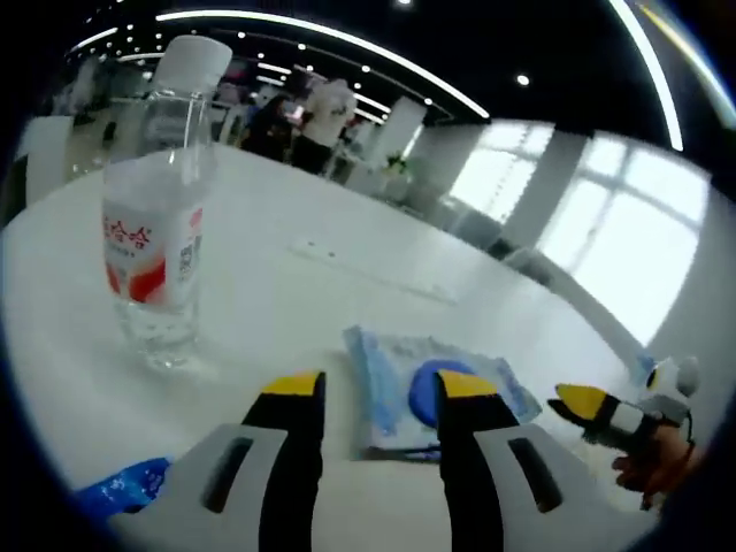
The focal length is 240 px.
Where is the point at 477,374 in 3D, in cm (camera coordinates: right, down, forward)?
(11.0, 11.6, 23.6)

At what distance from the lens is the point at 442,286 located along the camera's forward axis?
441mm

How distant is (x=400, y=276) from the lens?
39.7cm

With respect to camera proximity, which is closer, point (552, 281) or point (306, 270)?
point (306, 270)

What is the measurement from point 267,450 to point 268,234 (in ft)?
1.00

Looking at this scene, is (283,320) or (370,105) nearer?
(283,320)

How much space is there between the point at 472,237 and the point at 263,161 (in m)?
2.07

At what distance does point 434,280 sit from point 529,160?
3.34 m

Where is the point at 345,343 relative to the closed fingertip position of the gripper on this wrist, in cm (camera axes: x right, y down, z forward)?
(-2.7, 1.6, 8.8)

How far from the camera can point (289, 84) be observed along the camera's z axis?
2.15 metres

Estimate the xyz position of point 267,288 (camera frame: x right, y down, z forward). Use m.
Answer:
(-0.109, 0.018, 0.223)

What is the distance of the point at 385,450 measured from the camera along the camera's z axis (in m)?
0.13

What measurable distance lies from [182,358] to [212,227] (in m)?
0.20

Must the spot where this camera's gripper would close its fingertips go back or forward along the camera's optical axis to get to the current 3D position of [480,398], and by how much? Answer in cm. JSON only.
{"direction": "back", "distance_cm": 4.4}

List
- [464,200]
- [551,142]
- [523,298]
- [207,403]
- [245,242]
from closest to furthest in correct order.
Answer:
1. [207,403]
2. [245,242]
3. [523,298]
4. [551,142]
5. [464,200]

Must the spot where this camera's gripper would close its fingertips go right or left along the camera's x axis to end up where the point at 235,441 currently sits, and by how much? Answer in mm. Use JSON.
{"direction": "left", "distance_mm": 42}

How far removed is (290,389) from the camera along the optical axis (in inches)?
3.46

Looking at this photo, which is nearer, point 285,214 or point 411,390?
point 411,390

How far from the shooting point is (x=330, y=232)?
1.370 ft

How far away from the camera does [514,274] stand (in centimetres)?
105.6

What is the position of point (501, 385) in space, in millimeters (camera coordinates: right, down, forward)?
(143, 135, 233)

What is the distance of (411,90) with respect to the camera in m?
4.01

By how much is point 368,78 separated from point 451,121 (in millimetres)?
2205

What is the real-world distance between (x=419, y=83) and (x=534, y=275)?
14.063 feet

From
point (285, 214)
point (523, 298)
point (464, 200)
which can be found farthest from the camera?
point (464, 200)

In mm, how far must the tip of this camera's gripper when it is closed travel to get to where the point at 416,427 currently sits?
79

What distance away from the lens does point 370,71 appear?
12.225 ft
